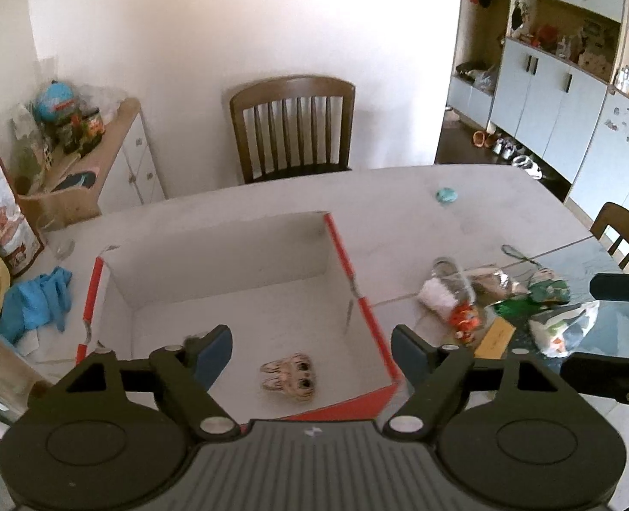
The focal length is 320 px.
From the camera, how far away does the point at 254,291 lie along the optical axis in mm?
410

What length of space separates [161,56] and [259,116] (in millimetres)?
419

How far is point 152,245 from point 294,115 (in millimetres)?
916

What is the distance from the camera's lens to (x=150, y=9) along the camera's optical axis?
0.697 meters

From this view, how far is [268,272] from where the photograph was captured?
0.399 m

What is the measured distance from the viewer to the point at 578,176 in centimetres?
159.9

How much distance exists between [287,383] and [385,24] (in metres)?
1.224

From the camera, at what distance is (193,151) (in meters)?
1.124

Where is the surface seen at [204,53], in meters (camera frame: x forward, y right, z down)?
(0.877, -0.366, -0.677)

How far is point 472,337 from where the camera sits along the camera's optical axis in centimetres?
33.5

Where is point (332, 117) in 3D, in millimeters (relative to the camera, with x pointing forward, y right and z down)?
(1122, 69, -512)

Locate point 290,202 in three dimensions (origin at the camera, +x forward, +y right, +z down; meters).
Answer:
(0.542, -0.041, -0.091)

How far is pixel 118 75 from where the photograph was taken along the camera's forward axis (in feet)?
2.684

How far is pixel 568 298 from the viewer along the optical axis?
36.0 cm

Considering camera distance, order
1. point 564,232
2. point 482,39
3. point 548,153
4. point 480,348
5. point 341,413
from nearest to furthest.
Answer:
point 341,413, point 480,348, point 564,232, point 548,153, point 482,39

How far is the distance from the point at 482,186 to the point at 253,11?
888 mm

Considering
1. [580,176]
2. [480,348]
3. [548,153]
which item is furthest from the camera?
[548,153]

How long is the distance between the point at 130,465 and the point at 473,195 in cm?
64.5

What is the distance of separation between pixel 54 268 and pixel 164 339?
27.6cm

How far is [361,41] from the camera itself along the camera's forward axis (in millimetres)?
992

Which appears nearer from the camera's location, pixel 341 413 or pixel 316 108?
pixel 341 413

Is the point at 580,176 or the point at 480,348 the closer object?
the point at 480,348

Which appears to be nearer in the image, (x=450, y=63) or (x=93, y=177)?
(x=93, y=177)
